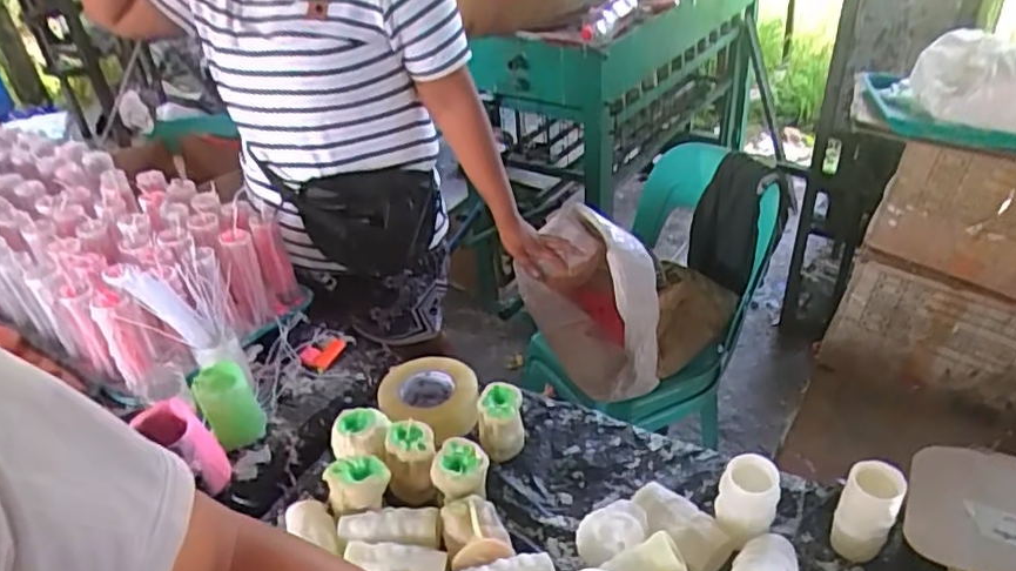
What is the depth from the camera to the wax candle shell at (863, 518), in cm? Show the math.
Edge pixels: (885, 462), (848, 560)
Physical size across the line of sight ≈ 11.7 cm
Size in pixels = √((885 − 848)² + (560 − 462)²) = 105 px
Focal length ≈ 740 px
Distance = focal length × physical size ÷ size in pixels = 740 × 11.7 ÷ 105 = 82.5 cm
